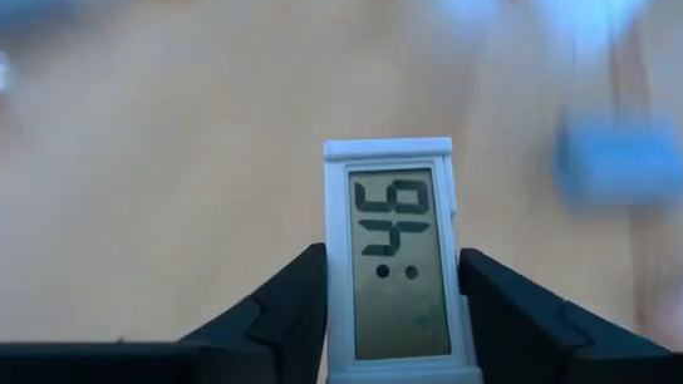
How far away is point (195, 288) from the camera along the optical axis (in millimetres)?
187

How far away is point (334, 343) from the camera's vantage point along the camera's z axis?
9.1cm

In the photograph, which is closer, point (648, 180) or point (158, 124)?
point (648, 180)

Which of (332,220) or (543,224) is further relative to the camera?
(543,224)

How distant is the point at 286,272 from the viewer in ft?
0.284

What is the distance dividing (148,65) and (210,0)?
87mm

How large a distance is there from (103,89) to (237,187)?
121 millimetres

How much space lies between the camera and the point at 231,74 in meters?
0.273

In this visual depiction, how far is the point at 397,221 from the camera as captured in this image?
0.101 metres

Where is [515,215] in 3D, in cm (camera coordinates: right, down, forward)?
(9.4, 1.3, 21.5)

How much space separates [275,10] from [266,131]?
0.429 feet

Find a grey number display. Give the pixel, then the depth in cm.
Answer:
(388, 215), 10.1 cm

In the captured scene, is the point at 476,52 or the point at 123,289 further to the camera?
the point at 476,52

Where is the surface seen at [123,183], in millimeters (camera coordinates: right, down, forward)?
(-116, -4, 219)

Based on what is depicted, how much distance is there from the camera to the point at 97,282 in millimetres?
187

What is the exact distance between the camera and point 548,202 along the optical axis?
22.0 centimetres

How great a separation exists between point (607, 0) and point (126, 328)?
0.436 m

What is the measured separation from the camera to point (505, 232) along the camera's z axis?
208mm
